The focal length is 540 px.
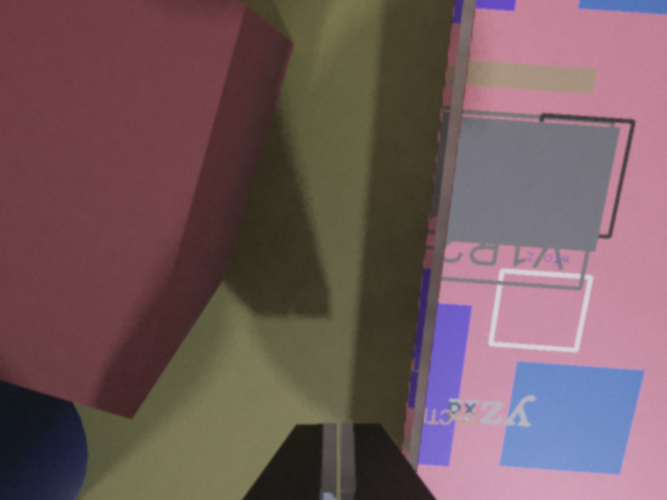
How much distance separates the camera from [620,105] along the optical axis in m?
0.079

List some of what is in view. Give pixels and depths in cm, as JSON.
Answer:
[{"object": "block", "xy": [91, 163], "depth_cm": 5.5}]

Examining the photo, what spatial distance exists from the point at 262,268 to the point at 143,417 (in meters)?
0.044

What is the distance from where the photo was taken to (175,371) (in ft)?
0.379

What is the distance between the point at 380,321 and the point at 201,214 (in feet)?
0.187

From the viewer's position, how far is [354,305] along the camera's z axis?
0.110 metres

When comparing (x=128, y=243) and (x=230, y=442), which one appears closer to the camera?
(x=128, y=243)

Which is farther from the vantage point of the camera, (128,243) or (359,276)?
(359,276)

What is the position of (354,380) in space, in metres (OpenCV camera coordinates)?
(0.005, 0.028, 0.115)

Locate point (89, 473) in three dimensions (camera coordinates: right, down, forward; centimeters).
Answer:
(-5.5, 5.1, 12.4)

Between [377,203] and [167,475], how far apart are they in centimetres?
7.8

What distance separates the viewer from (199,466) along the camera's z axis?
0.122 m

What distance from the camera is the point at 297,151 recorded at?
0.101 metres

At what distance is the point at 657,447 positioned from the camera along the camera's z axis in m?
0.096

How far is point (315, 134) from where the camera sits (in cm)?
10.0

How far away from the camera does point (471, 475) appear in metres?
0.099
